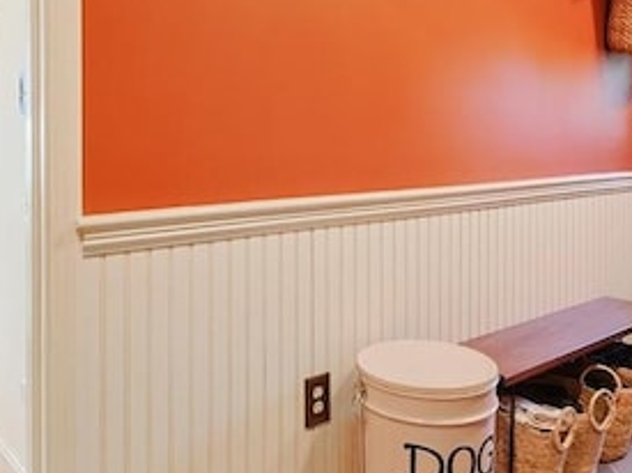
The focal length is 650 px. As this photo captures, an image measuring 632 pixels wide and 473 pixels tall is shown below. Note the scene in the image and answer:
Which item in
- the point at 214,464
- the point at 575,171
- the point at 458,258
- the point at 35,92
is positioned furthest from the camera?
the point at 575,171

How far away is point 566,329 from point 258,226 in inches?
51.0

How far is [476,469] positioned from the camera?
169cm

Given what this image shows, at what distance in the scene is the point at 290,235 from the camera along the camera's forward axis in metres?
1.71

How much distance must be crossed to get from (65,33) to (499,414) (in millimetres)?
1566

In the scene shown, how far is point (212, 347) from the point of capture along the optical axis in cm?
159

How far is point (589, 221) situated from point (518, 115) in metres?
0.68

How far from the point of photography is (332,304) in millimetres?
1835

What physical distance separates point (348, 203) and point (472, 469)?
0.72m

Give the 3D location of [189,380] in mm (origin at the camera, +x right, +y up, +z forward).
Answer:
(-300, -325, 1563)

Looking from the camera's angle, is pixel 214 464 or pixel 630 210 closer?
pixel 214 464

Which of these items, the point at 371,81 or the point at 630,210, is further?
the point at 630,210

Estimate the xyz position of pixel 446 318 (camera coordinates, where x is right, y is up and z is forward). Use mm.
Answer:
(416, -248, 2185)

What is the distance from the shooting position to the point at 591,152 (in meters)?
2.78

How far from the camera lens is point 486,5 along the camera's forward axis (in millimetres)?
2195

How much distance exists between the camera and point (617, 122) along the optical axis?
290 cm

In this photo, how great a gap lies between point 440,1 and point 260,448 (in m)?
1.42

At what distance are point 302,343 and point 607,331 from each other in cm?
116

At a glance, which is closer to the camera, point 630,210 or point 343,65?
point 343,65

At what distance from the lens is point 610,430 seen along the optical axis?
90.9 inches

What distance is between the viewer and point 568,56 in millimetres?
2591

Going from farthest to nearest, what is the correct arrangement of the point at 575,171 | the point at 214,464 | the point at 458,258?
the point at 575,171, the point at 458,258, the point at 214,464

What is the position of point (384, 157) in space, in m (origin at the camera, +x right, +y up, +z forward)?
(0.20, 0.24, 1.92)
